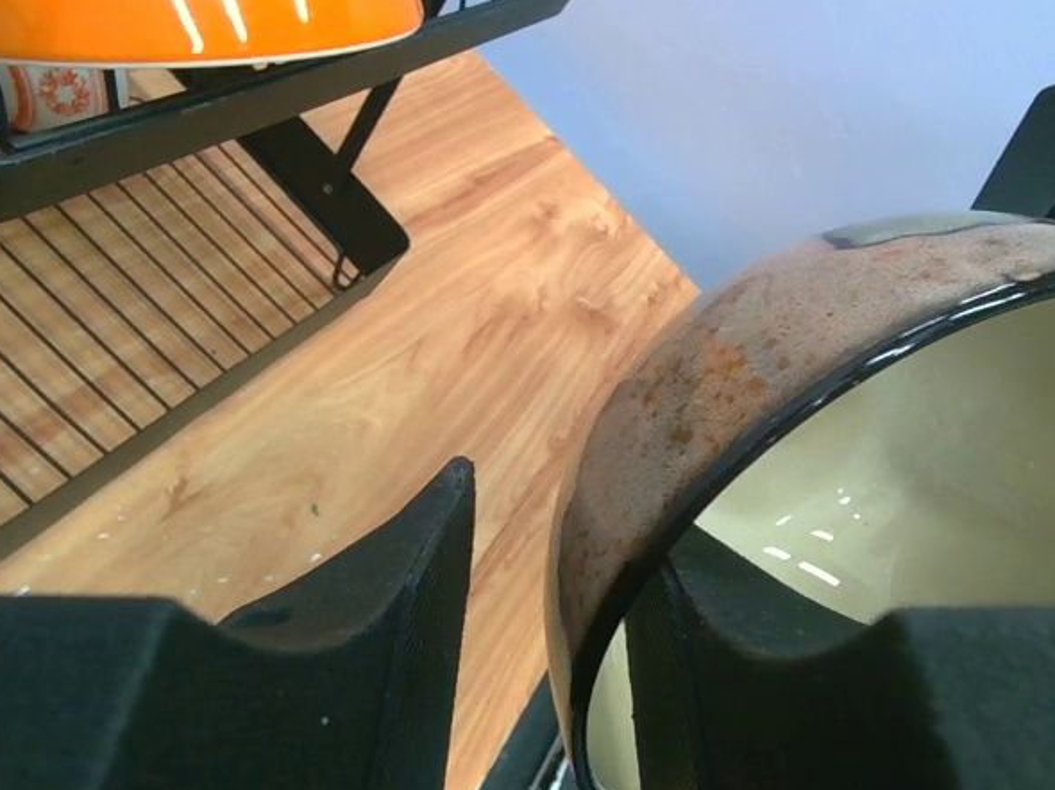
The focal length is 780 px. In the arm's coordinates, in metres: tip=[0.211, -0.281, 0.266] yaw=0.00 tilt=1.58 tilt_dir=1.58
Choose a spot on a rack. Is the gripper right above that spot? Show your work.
Rack: at (4, 351)
Spot straight below the gripper: (543, 471)
Offset right in the image ≈ -0.134 m
Offset up in the image ≈ 0.146 m
Image right, in the arm's axes = (cos(yaw), sin(yaw)) = (cos(0.00), sin(0.00)) = (1.000, 0.000)
Image up, in the arm's axes = (-sin(yaw), cos(yaw)) = (0.000, 1.000)
Move = offset right * image right + offset up * image up = -0.134 * (1.000, 0.000) + 0.146 * (0.000, 1.000) = (-0.134, 0.146) m
Goal = tip + move = (0.211, -0.281) + (-0.134, 0.146) = (0.077, -0.135) m
Distance to move = sqrt((-0.134)^2 + 0.146^2) = 0.198 m
Lined up (within 0.02 m)? 0.198 >= 0.02, so no
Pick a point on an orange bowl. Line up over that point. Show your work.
Orange bowl: at (99, 2)
Spot straight below the gripper: (543, 471)
Offset right in the image ≈ -0.104 m
Offset up in the image ≈ 0.057 m
Image right, in the arm's axes = (cos(yaw), sin(yaw)) = (cos(0.00), sin(0.00)) = (1.000, 0.000)
Image up, in the arm's axes = (-sin(yaw), cos(yaw)) = (0.000, 1.000)
Move = offset right * image right + offset up * image up = -0.104 * (1.000, 0.000) + 0.057 * (0.000, 1.000) = (-0.104, 0.057) m
Goal = tip + move = (0.211, -0.281) + (-0.104, 0.057) = (0.107, -0.224) m
Distance to move = sqrt((-0.104)^2 + 0.057^2) = 0.119 m
Already lined up (within 0.02 m)? 0.119 >= 0.02, so no
